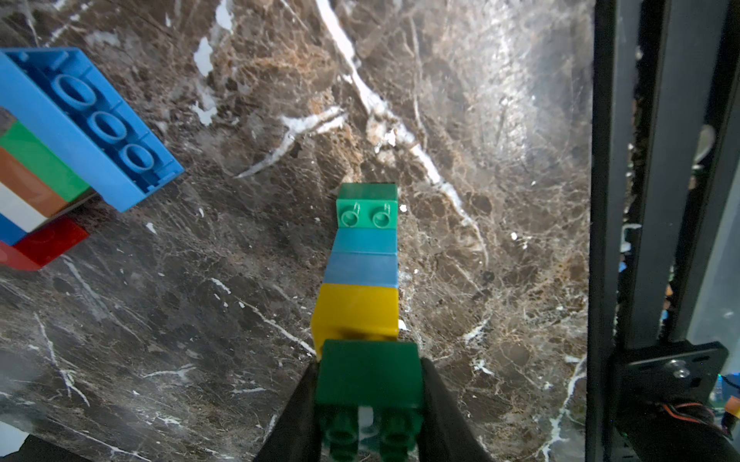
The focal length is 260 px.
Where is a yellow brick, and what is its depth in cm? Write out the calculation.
Position in the image: (355, 312)
Endpoints: (311, 322), (397, 322)
Span in pixels = 397 - 311 = 86 px
Actual span ≈ 3.2 cm
Depth = focal length * actual span / span in pixels = 260 * 3.2 / 86 = 9.7 cm
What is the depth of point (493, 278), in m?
0.179
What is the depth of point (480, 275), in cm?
17.9
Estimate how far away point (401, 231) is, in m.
0.163
